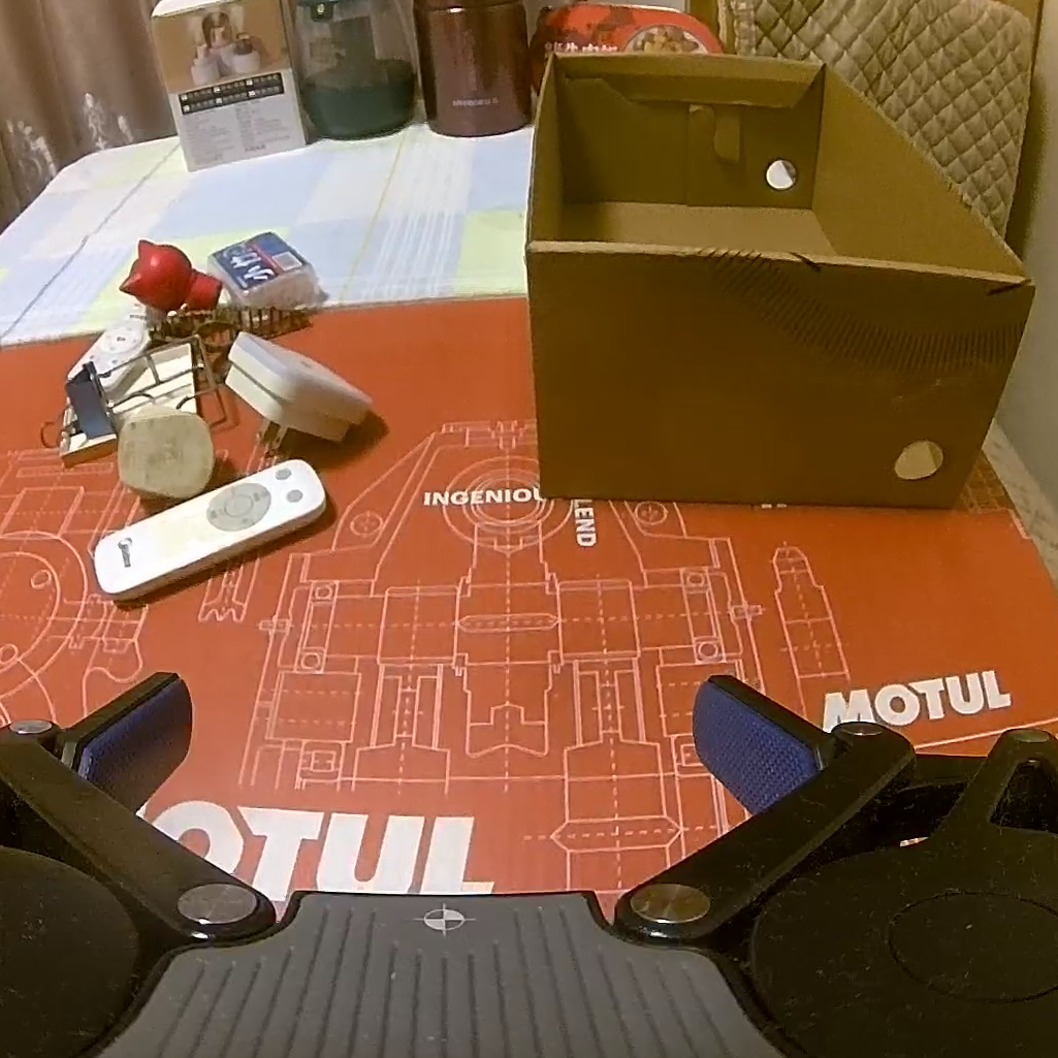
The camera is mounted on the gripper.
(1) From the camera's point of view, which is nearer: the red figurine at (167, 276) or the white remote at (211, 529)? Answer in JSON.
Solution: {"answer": "white remote"}
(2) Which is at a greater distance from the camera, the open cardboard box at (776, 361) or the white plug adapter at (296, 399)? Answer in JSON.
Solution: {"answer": "white plug adapter"}
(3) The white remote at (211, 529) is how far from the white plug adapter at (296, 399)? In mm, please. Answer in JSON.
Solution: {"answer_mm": 76}
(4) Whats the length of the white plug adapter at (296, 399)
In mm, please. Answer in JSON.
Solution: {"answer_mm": 78}
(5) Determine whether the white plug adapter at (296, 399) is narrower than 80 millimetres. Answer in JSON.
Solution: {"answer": true}
